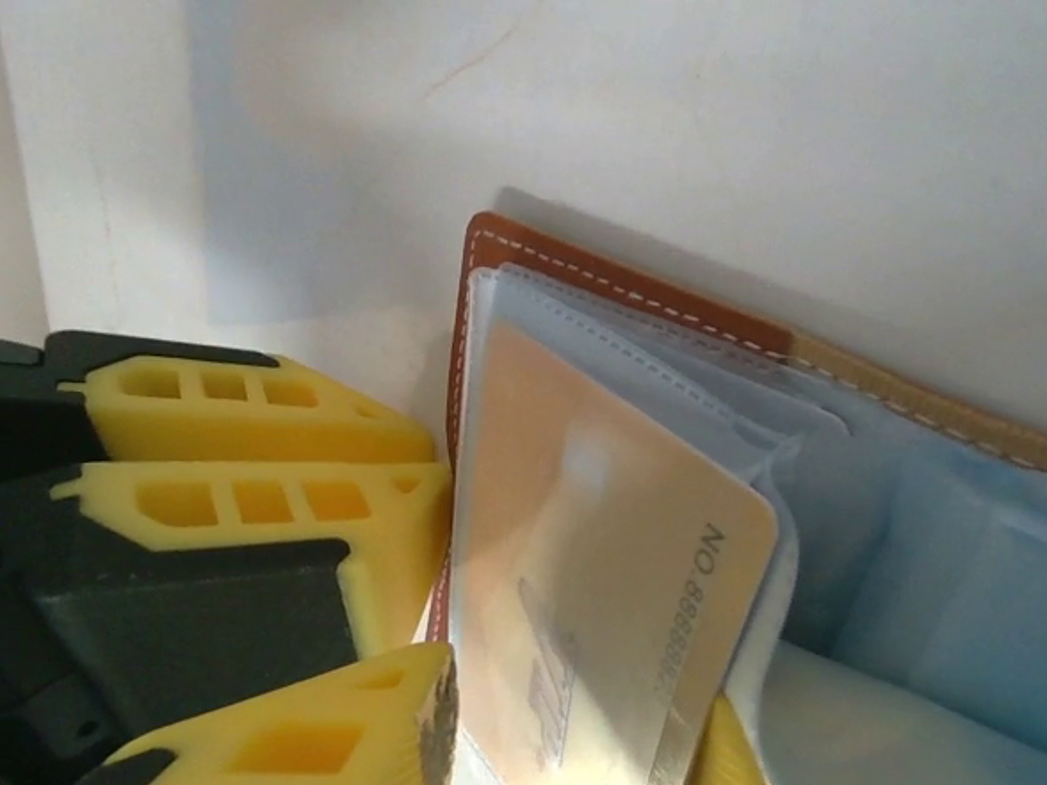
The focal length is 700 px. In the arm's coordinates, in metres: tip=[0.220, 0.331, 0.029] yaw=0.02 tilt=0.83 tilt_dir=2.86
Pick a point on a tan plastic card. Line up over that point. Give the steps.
Tan plastic card: pixel (597, 534)
Where the gripper would land: (571, 676)
Error right in the image ≈ 0.003 m
Error up in the image ≈ 0.021 m
Image right, in the arm's axes = (cos(yaw), sin(yaw)) = (cos(0.02), sin(0.02)) = (1.000, 0.020)
Image up, in the arm's axes = (-sin(yaw), cos(yaw)) = (-0.020, 1.000)
Move = error right * image right + error up * image up = 0.003 * (1.000, 0.020) + 0.021 * (-0.020, 1.000) = (0.003, 0.021) m
Target = tip + move = (0.220, 0.331) + (0.003, 0.021) = (0.223, 0.352) m
Distance to move = sqrt(0.003^2 + 0.021^2) = 0.021 m
Already lined up (within 0.02 m)? 0.021 >= 0.02, so no
